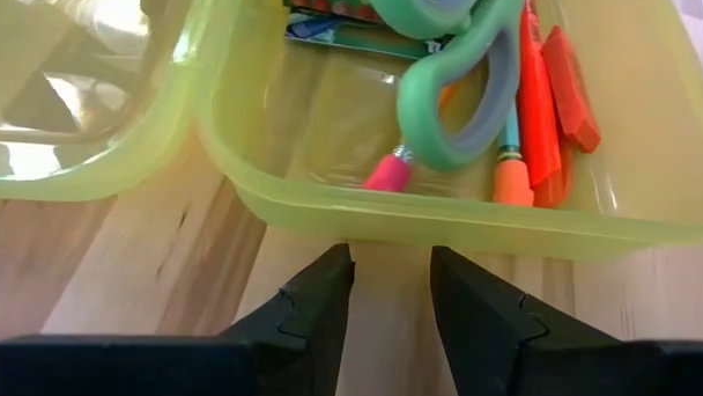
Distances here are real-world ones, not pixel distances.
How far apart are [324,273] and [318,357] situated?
0.076 ft

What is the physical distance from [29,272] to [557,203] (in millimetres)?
168

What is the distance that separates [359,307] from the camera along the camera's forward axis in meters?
0.110

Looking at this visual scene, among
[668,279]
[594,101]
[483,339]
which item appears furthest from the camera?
[594,101]

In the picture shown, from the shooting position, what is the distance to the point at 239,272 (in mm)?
113

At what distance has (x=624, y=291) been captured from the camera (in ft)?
0.404

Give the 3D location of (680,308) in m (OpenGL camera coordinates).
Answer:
(0.111, -0.037, -0.122)

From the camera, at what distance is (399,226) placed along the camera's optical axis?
10.8 cm

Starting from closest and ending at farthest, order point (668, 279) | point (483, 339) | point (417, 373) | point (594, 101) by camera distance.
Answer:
point (483, 339) → point (417, 373) → point (668, 279) → point (594, 101)

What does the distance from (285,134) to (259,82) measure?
0.071 ft

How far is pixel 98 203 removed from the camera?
0.118 meters

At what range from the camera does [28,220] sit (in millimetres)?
115

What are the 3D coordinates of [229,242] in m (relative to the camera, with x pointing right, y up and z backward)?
(-0.038, -0.014, -0.117)

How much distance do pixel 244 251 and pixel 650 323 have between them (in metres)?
0.133

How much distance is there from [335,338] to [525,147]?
0.331ft

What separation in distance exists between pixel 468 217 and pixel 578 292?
6.0 centimetres

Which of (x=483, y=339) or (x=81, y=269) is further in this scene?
(x=81, y=269)

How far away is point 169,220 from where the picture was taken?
0.119 metres

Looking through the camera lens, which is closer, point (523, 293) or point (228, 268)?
point (523, 293)

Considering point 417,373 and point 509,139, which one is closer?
point 417,373

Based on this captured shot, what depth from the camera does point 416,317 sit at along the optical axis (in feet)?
0.364

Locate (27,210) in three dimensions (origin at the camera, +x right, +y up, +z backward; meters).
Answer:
(-0.100, -0.004, -0.117)

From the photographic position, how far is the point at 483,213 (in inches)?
3.64
